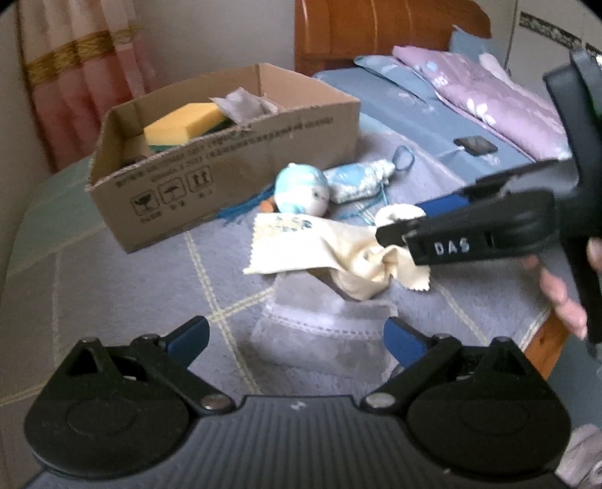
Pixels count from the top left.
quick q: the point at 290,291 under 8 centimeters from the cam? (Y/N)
N
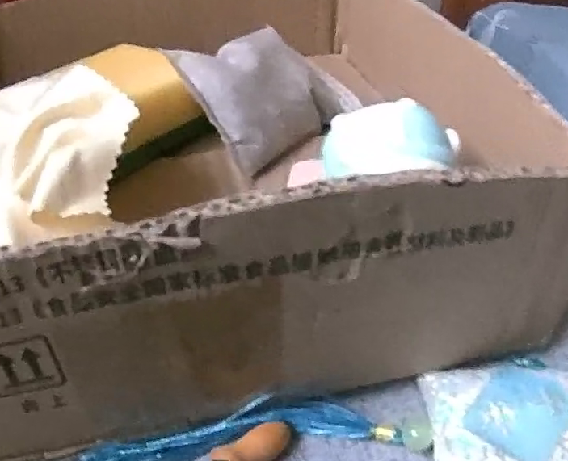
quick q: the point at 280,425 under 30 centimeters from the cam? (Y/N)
Y
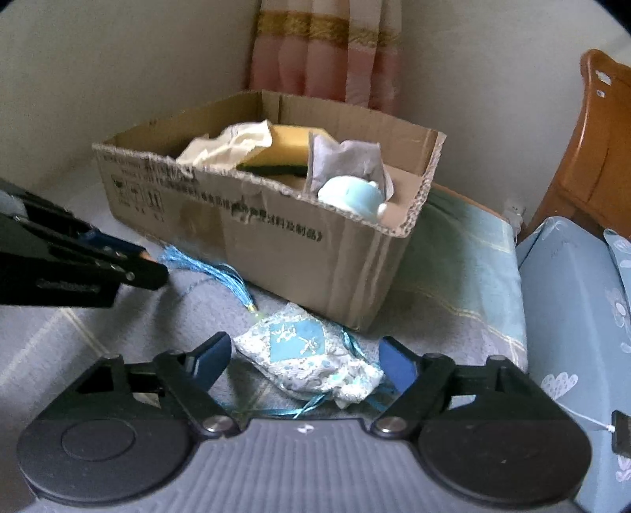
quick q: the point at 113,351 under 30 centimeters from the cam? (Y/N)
Y
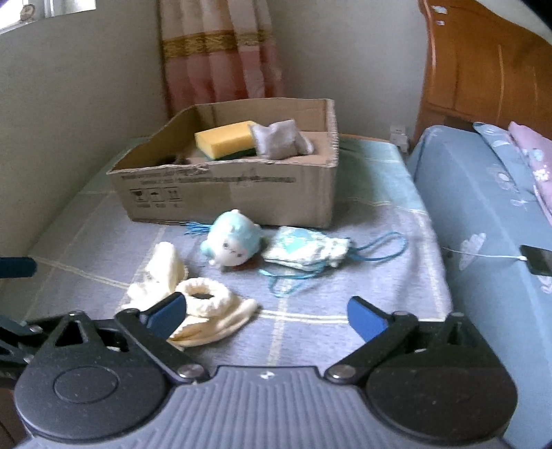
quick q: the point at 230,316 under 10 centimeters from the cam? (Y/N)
N
